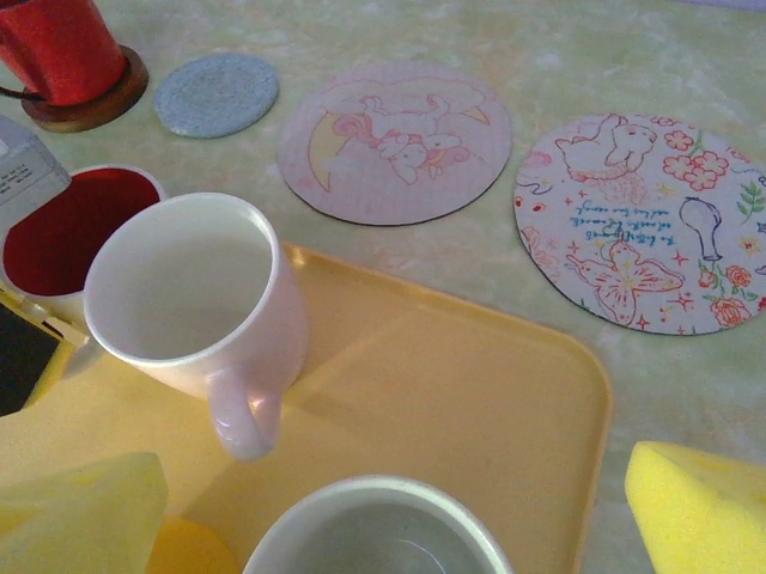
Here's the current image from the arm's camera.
For a person standing opposite the camera and facing it, which side of the red-lined cup near <70, 226> is the pale cup near <378, 525> on from their point of view, right or left?
A. left
B. right
A

A gripper sweeps horizontally across the image from the left edge to the right edge. Which does it pass first, the pale cup near <378, 525> or the red-lined cup near <70, 226>?
A. the red-lined cup
B. the pale cup
A

Suppose a radar at the camera lens pinged once. Would the echo off the red-lined cup near <70, 226> arrive after the echo off the pale cup near <378, 525>?
A. no
B. yes
B

Is it correct to say that the pale cup near <378, 525> sits farther from the camera than the red-lined cup near <70, 226>?
A. yes
B. no
B

